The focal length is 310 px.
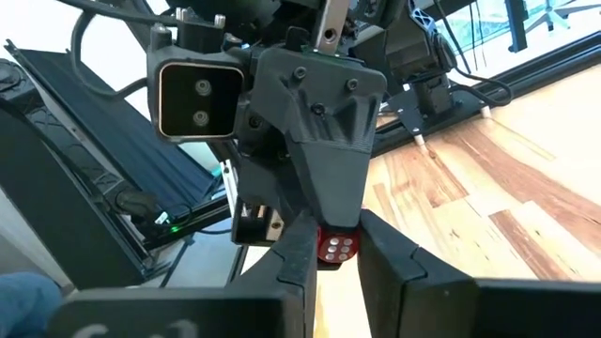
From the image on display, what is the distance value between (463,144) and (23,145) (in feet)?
8.372

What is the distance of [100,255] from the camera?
2.200 m

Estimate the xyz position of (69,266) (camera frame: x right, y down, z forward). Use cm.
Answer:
(-171.8, 70.6, 216.7)

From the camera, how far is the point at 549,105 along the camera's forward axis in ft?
1.367

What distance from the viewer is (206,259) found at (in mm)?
2120

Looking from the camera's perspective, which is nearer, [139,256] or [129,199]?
[129,199]

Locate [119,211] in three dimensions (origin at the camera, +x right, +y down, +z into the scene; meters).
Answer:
(-0.367, 0.085, 0.591)

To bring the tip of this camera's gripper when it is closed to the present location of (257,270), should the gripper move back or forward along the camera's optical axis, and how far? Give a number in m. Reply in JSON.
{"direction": "back", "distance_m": 0.045}

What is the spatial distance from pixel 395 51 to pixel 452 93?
0.139m

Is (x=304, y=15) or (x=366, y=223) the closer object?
(x=366, y=223)

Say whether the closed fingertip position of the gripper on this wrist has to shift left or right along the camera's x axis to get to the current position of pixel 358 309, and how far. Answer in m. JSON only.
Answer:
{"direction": "right", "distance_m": 0.039}

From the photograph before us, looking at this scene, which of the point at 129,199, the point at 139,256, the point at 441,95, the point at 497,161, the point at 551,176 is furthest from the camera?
the point at 139,256

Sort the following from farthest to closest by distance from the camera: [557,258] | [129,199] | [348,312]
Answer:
[129,199] > [348,312] > [557,258]

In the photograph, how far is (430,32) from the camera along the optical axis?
435mm

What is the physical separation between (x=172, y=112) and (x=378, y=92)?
10.3 centimetres

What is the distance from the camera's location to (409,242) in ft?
0.250

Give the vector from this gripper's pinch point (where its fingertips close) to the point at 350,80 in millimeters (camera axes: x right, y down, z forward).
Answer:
(9, -57, 23)

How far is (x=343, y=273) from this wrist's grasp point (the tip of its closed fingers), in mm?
252

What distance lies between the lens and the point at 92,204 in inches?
83.74

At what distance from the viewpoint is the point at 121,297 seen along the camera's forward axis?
1.36 inches

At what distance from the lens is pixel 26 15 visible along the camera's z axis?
6.513 feet

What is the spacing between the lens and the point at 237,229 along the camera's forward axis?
0.664 ft

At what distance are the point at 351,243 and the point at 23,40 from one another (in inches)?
109.51

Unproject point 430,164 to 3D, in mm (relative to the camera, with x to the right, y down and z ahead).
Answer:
(177, -5, 434)

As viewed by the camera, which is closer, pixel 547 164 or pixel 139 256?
pixel 547 164

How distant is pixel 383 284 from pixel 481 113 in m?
0.493

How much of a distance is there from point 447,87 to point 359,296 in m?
0.357
